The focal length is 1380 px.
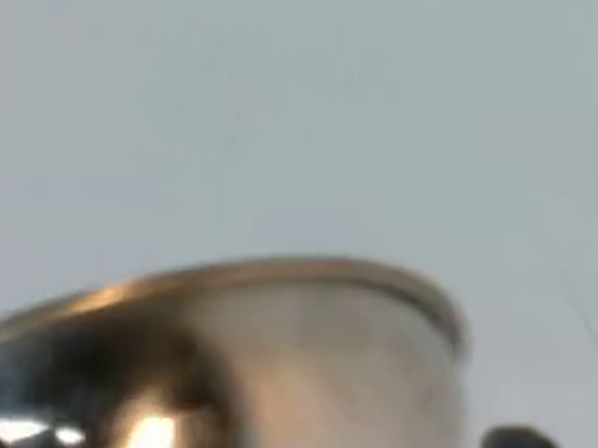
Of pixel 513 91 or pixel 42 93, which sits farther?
pixel 42 93

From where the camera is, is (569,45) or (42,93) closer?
(569,45)

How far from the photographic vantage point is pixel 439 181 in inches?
22.68

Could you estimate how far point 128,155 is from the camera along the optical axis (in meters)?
0.661

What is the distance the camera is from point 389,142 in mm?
585

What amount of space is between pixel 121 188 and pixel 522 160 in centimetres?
20.8

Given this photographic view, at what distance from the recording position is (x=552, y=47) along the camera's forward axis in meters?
0.539

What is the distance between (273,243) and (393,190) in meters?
0.069

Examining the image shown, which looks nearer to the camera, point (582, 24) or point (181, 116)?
point (582, 24)

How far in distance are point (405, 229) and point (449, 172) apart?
0.034m

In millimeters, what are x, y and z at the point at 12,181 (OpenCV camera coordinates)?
(-142, -22, 704)

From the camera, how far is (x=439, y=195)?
577 millimetres

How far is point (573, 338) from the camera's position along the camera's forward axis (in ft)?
1.826

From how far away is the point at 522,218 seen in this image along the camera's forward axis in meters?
0.559

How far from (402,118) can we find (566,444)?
0.151 metres

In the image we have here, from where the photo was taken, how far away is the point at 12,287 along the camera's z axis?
2.366 ft

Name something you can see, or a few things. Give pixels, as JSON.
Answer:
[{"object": "lid", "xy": [259, 423]}]

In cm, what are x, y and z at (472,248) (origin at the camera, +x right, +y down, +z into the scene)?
(7.2, 1.0, 57.3)
